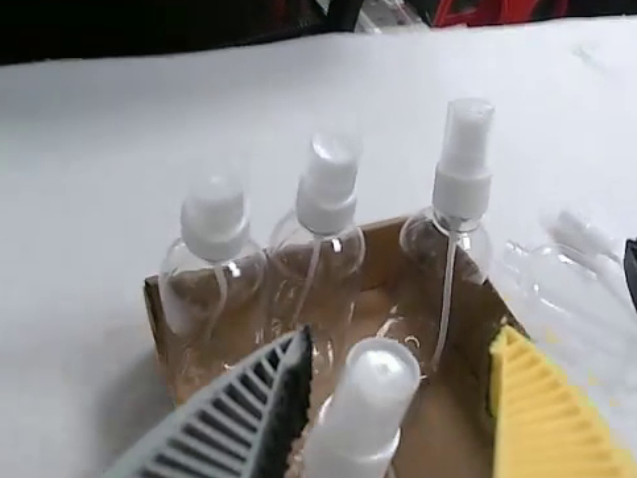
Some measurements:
Question: What depth does the camera see pixel (342, 77) at? Give it in inches. Just the number.
Answer: 17.7

Question: From the viewpoint of this shot, is pixel (558, 194) under 20 inches away?
Answer: Yes

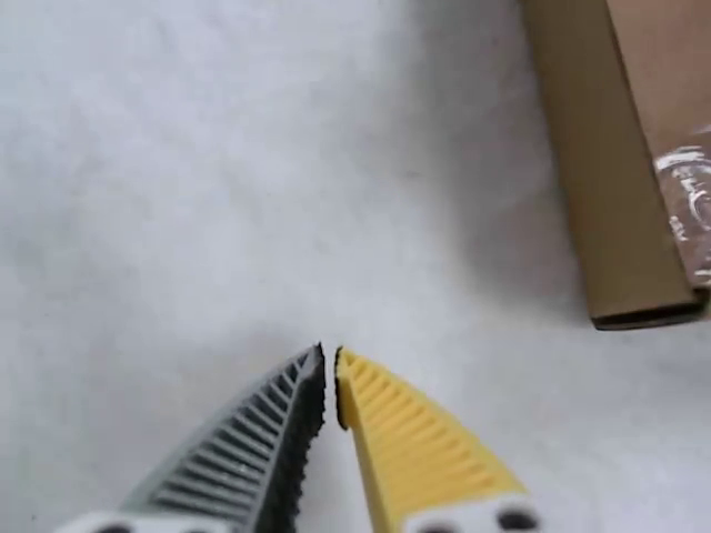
Question: What depth does the camera see pixel (353, 184) at? Give it in inches. Just the number.
Answer: 7.0

Question: From the viewpoint of this shot, is pixel (128, 445) under 3 inches away?
Answer: No

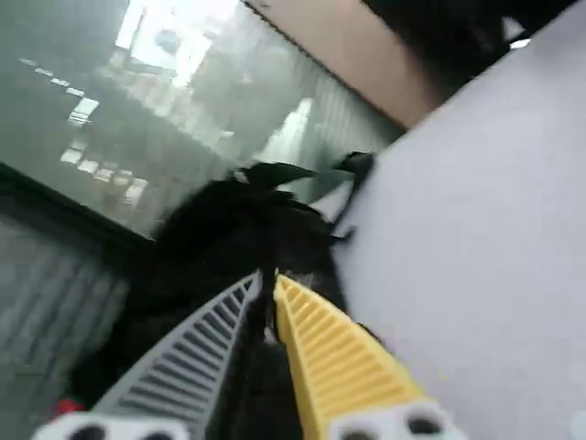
Question: What depth does the camera see pixel (65, 266) at? Give it in inches. Just the number.
Answer: 22.4

Question: From the viewpoint of this shot, is pixel (409, 396) under 2 inches away?
Answer: No

